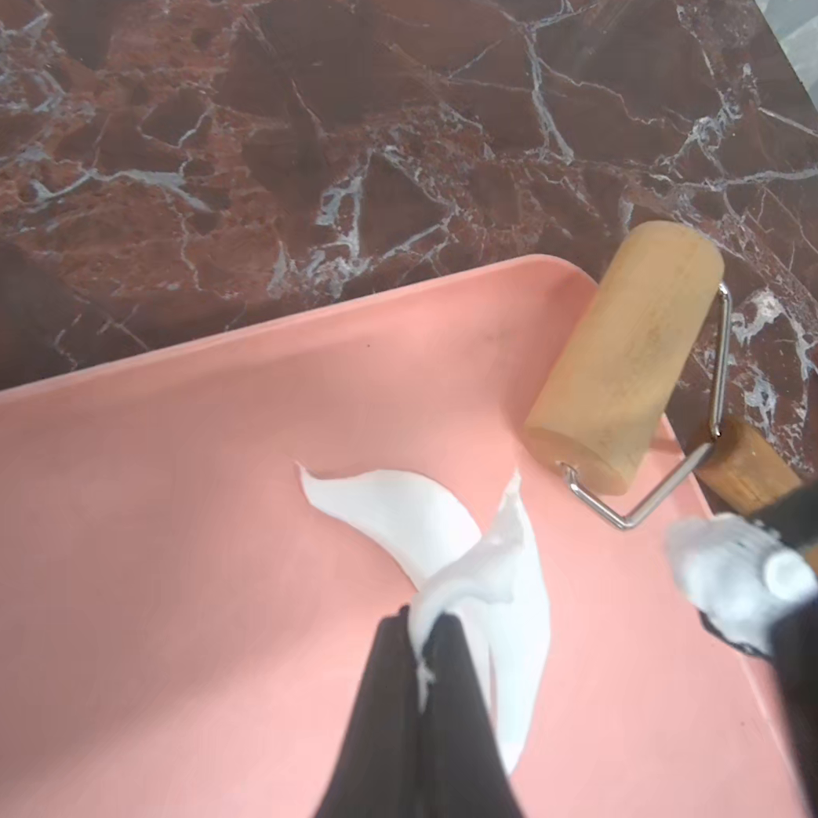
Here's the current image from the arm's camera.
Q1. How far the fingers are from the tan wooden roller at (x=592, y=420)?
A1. 0.098m

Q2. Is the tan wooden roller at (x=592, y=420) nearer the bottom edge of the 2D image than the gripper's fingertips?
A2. no

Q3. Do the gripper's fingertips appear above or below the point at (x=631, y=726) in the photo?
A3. above

